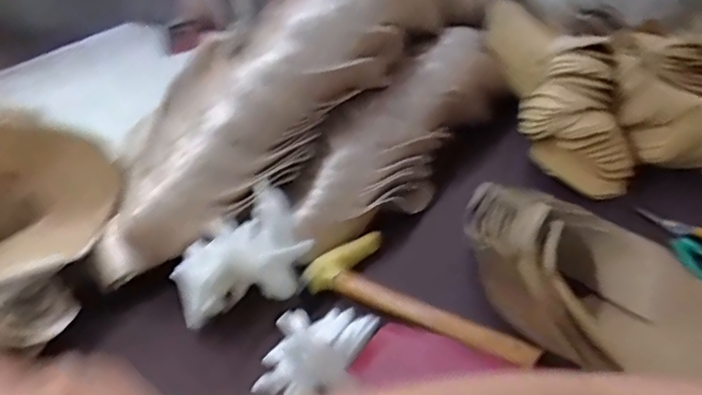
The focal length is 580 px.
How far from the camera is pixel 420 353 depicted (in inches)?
19.71

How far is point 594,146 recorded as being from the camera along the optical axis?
659 millimetres

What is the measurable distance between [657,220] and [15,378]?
23.02 inches

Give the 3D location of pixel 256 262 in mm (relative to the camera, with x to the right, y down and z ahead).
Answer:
(-85, 58, 521)

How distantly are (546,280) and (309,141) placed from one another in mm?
298

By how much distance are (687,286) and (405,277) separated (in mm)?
443

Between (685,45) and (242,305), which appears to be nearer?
(242,305)

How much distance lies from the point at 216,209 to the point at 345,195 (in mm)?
150

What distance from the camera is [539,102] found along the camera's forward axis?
69.9 cm

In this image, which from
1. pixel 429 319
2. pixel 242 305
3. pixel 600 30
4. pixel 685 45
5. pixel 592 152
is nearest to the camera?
pixel 429 319

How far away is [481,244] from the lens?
567mm

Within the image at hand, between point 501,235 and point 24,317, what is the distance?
43.0 centimetres

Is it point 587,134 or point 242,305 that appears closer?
point 242,305

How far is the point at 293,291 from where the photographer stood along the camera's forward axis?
547 millimetres

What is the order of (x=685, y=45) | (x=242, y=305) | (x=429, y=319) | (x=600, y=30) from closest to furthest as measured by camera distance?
(x=429, y=319), (x=242, y=305), (x=685, y=45), (x=600, y=30)

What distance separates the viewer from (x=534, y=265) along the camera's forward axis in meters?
0.50

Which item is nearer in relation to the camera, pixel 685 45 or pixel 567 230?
pixel 567 230

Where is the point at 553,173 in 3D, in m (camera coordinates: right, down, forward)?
(0.243, -0.029, 0.700)

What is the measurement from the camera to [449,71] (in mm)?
857

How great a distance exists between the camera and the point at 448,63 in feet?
2.82

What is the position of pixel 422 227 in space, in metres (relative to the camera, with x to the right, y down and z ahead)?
(0.108, 0.046, 0.883)

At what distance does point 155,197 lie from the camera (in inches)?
22.13

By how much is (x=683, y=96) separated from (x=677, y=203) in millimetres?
128
